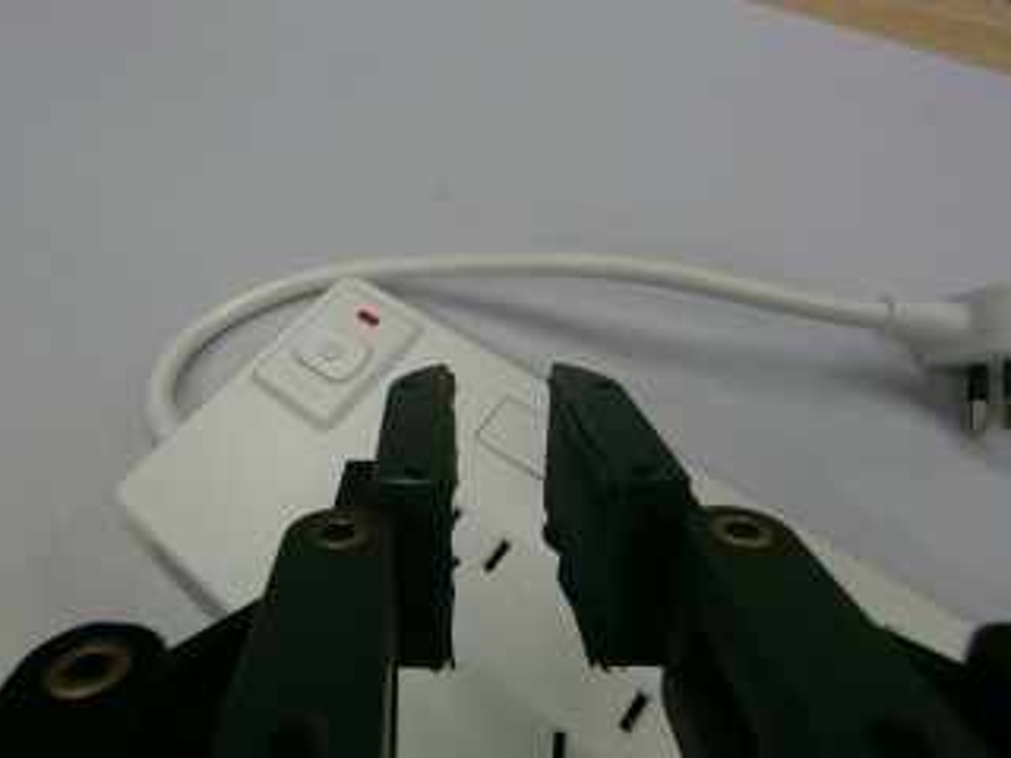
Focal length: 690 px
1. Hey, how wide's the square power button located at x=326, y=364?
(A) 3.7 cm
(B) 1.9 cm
(A)
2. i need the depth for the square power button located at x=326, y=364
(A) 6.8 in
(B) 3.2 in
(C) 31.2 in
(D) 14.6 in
(A)
